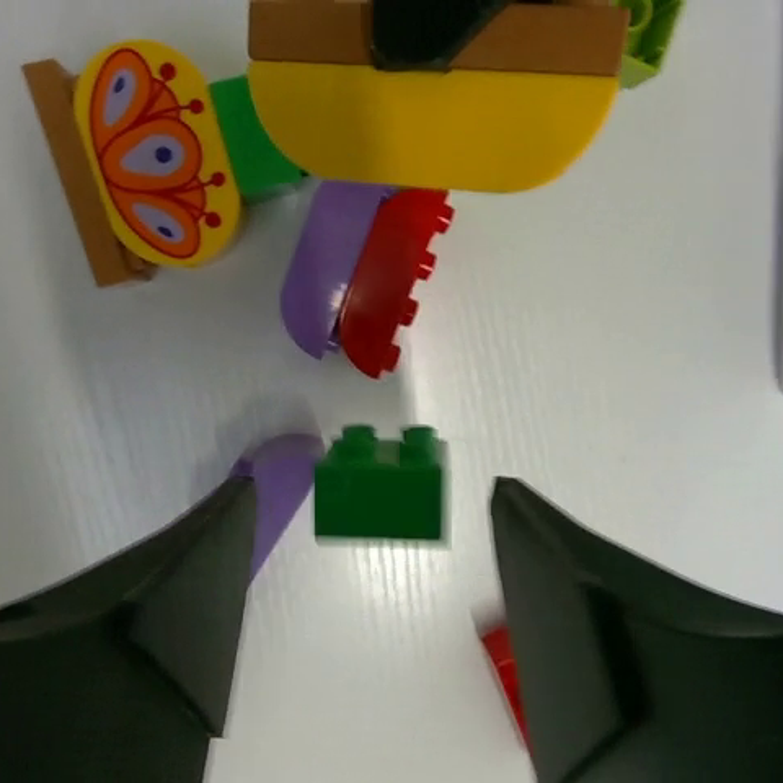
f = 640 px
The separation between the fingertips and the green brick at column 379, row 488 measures five millimetres.
